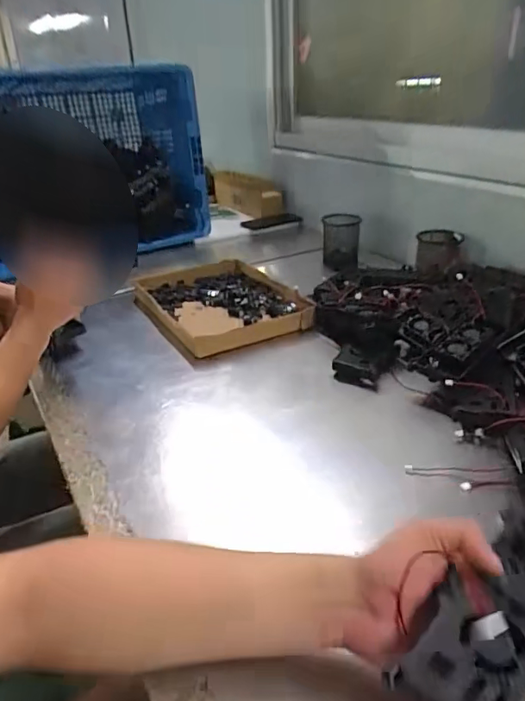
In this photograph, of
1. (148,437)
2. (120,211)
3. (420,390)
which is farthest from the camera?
(120,211)

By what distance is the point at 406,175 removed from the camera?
105.6 cm

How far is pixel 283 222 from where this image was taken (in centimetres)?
141.1

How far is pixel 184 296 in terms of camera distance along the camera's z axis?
39.38 inches

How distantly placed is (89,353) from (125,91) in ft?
2.923

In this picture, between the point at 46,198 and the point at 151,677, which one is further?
the point at 46,198

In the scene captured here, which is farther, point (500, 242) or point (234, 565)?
point (500, 242)

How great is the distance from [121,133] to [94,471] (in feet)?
3.884

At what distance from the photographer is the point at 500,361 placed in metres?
0.647

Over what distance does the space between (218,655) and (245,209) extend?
138.8 centimetres

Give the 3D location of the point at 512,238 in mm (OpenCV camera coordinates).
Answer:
(511, -228, 1026)

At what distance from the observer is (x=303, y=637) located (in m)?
0.342

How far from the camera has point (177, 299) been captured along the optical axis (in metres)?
0.993

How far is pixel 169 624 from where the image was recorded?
0.347 meters

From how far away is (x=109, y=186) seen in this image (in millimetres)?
1302

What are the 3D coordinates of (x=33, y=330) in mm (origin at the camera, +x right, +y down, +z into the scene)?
(-331, -29, 724)

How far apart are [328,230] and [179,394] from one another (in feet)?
2.029

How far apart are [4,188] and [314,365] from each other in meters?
1.094

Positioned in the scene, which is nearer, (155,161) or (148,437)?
(148,437)

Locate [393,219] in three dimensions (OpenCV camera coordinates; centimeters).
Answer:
(31.2, -31.1, 119.6)

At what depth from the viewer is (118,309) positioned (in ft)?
3.172

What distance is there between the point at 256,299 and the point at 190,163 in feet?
1.840

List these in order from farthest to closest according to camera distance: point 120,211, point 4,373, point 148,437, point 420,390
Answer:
point 120,211 → point 4,373 → point 420,390 → point 148,437
